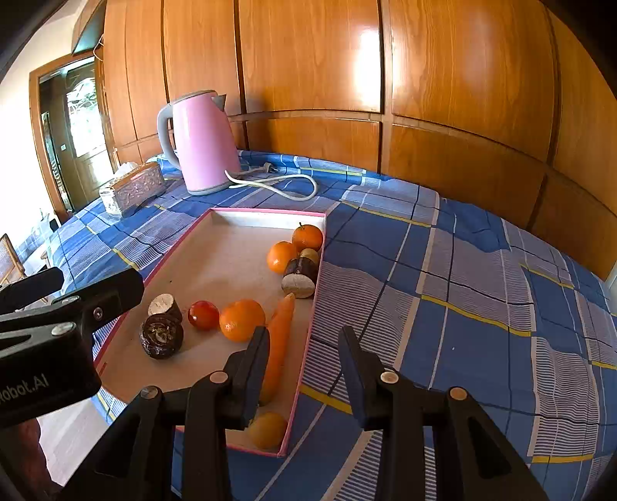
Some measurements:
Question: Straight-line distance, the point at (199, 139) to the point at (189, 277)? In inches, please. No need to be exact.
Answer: Roughly 13in

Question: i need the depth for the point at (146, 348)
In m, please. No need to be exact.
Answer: Roughly 0.17m

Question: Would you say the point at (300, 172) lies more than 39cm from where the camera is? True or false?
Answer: True

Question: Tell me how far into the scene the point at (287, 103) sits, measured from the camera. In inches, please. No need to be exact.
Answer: Roughly 19in

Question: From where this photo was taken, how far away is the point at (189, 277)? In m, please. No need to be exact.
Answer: Roughly 0.27m

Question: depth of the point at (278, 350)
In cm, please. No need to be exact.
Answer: Roughly 18cm

